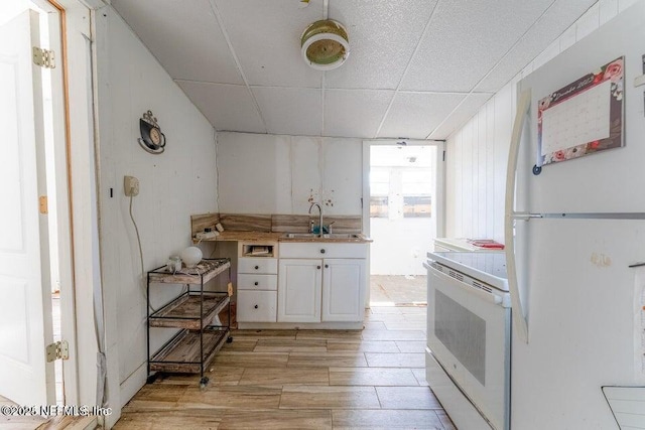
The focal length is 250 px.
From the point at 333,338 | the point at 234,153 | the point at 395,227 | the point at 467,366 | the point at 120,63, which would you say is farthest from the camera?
the point at 395,227

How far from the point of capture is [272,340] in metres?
2.29

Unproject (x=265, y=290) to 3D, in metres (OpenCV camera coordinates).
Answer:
(-0.55, 0.73, 2.46)

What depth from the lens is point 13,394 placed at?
55.9 inches

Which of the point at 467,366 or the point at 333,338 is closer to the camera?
the point at 467,366

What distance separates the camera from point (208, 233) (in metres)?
2.49

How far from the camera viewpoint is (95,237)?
52.7 inches

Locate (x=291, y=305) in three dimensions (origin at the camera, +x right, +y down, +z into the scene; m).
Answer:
(-0.30, 0.88, 2.45)

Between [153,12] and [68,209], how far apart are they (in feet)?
3.94

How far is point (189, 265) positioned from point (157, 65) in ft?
4.83

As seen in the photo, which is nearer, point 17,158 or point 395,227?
point 17,158

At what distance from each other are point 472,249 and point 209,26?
2355 millimetres

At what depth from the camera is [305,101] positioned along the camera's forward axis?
2307mm

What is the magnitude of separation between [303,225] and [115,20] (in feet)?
7.32

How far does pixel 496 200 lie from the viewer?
2.14 meters

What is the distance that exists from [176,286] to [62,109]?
1376mm

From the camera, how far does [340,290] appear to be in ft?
8.08

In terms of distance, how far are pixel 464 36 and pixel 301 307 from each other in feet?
8.00

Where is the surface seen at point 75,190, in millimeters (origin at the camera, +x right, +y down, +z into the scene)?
(-1291, -126, 1326)

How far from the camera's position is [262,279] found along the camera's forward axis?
246 centimetres

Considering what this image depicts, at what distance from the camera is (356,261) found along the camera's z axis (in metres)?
2.47

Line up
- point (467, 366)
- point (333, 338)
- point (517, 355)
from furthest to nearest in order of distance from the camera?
point (333, 338), point (467, 366), point (517, 355)

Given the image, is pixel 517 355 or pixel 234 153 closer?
pixel 517 355
